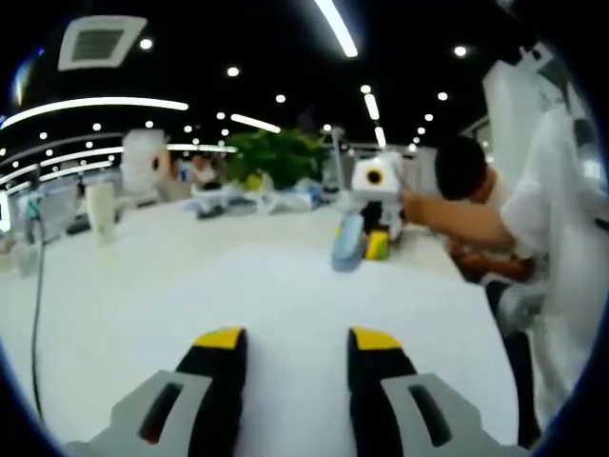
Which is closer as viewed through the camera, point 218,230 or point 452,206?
point 452,206

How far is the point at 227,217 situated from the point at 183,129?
19.663 feet

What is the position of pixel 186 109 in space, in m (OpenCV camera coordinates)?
(-2.831, -3.079, 3.635)

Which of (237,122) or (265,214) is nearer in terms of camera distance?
(265,214)

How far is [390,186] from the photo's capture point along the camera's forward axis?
283 millimetres

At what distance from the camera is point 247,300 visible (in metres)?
0.16

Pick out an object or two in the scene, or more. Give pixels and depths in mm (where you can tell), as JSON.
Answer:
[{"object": "green plant", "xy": [276, 157], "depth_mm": 545}, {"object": "cup", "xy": [99, 211]}, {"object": "punch", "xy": [346, 243], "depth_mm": 199}, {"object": "paper", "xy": [285, 294], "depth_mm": 176}]

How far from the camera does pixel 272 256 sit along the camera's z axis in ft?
0.86

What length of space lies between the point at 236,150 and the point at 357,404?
2.093 feet

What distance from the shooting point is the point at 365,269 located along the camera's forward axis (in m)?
0.22

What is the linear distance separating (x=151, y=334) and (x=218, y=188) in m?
1.01

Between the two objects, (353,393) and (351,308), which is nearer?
(353,393)

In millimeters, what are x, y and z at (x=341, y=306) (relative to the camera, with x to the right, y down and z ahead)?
(31, 58, 158)

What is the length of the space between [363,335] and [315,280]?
107mm

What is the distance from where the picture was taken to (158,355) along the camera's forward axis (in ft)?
0.29

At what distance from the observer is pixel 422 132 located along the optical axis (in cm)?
425.4

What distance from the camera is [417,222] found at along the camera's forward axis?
1.151 feet

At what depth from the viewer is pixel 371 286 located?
0.19m
